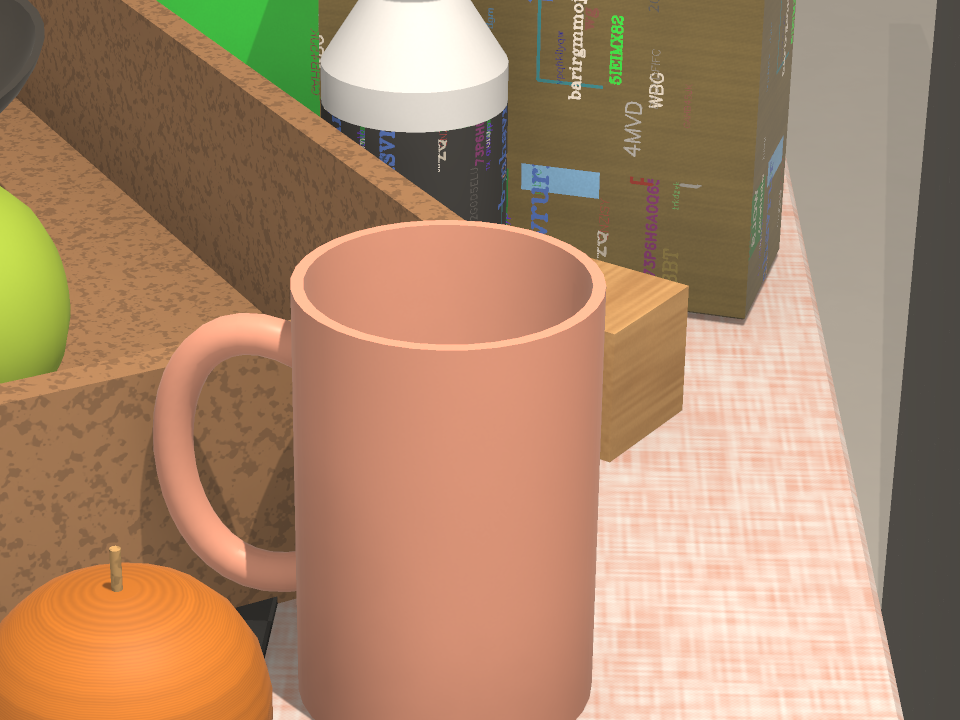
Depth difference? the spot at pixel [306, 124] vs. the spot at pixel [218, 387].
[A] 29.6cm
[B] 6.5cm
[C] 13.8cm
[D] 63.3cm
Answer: [C]
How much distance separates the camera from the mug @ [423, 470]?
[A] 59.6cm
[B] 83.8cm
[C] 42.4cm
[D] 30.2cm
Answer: [A]
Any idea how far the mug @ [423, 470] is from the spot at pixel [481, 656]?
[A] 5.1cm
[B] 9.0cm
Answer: [A]
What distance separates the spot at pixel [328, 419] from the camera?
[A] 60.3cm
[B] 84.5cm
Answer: [A]
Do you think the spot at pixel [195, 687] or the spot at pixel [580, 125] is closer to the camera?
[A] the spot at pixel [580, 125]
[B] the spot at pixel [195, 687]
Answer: [B]
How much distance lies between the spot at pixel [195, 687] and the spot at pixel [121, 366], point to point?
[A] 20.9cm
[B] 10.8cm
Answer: [B]
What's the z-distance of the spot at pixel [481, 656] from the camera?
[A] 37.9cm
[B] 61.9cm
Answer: [B]
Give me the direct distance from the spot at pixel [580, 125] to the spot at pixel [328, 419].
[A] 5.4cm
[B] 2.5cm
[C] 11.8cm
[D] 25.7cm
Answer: [D]
